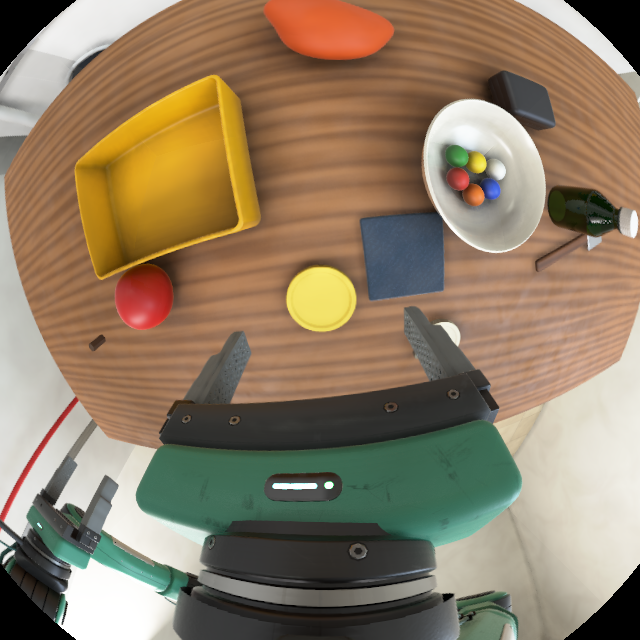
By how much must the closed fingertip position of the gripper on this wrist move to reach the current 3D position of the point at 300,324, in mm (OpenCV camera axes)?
(-24, -3, 102)

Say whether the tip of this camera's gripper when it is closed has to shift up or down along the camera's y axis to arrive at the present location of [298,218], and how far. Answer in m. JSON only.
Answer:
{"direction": "up", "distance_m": 0.109}

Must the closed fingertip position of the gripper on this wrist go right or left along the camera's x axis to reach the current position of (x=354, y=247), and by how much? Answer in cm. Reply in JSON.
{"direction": "right", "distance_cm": 3.3}

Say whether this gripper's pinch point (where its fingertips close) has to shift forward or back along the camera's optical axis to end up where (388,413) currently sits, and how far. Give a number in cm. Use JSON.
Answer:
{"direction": "back", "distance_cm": 9.9}

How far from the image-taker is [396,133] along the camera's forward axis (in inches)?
7.16

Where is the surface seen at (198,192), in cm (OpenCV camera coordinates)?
(-12.7, -13.4, 20.8)

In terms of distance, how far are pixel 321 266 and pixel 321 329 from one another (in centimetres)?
7.1

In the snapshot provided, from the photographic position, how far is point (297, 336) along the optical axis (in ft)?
0.940

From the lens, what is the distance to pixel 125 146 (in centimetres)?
16.2

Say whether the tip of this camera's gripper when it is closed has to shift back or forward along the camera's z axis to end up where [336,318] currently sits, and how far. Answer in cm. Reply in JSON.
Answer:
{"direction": "forward", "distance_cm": 10.0}

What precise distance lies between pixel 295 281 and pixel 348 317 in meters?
0.069

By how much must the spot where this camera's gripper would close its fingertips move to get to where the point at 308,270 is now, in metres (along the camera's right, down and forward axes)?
(-0.014, -0.058, 0.075)

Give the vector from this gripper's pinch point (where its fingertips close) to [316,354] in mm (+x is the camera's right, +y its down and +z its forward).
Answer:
(-7, 35, 133)

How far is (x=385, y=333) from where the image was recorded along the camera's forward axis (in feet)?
0.926

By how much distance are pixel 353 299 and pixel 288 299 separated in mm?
68

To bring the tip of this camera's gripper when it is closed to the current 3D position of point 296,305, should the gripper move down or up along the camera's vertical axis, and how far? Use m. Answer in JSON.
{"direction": "up", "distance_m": 0.024}

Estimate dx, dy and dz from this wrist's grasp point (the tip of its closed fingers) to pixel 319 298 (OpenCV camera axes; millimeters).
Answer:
(-3, -31, 90)

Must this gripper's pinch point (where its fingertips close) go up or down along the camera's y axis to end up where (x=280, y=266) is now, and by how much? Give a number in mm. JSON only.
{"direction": "up", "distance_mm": 64}

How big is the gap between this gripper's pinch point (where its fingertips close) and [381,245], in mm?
121

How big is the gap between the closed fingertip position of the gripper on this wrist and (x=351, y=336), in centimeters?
12.6
